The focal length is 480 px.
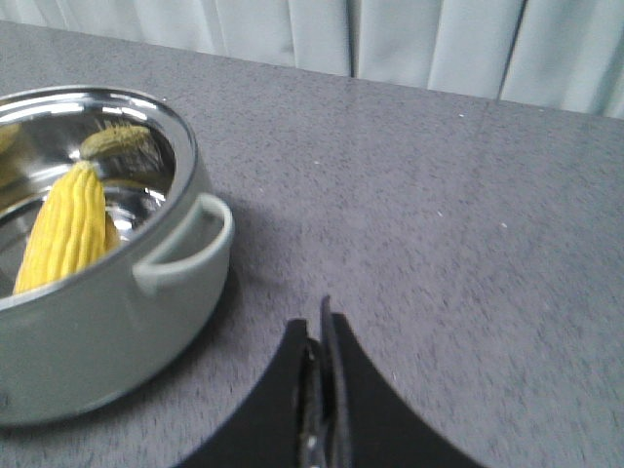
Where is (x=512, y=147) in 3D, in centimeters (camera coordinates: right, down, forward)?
(22.6, -8.3, 53.7)

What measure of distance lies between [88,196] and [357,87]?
1.309ft

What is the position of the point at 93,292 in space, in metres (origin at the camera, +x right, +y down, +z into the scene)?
(-0.115, 0.037, 0.258)

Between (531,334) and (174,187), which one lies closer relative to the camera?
(174,187)

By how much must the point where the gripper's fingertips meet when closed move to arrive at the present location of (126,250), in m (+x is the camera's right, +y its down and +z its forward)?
(-0.102, -0.017, 0.146)

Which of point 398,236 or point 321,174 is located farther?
point 321,174

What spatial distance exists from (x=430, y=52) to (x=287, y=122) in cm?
20.3

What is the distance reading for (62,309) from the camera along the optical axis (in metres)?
0.253

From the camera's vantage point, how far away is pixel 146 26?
0.761m

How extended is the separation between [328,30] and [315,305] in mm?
403

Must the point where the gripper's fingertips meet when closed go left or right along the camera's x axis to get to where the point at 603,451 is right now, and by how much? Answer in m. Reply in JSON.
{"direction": "right", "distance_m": 0.183}

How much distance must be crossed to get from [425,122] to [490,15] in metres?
0.135

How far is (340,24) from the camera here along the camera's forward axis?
62.6 cm

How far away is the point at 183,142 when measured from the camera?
327 mm

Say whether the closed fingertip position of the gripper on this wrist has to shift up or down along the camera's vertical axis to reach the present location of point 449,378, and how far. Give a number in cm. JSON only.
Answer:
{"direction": "down", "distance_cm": 7.9}

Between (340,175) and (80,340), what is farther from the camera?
(340,175)

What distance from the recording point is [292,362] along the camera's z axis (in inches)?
3.56

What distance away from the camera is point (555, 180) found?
495 millimetres

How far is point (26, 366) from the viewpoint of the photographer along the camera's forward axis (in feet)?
0.873

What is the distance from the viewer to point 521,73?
580 millimetres

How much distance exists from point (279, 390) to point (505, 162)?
19.60 inches

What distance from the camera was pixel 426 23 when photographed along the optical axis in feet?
1.942

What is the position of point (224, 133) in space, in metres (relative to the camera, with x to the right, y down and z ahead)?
(-0.103, -0.110, 0.587)

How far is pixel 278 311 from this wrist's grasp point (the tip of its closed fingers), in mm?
282

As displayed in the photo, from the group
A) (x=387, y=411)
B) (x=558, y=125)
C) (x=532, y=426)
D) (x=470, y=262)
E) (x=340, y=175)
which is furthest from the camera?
(x=558, y=125)

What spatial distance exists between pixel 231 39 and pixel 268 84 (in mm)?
105

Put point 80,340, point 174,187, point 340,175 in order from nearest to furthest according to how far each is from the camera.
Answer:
point 80,340, point 174,187, point 340,175
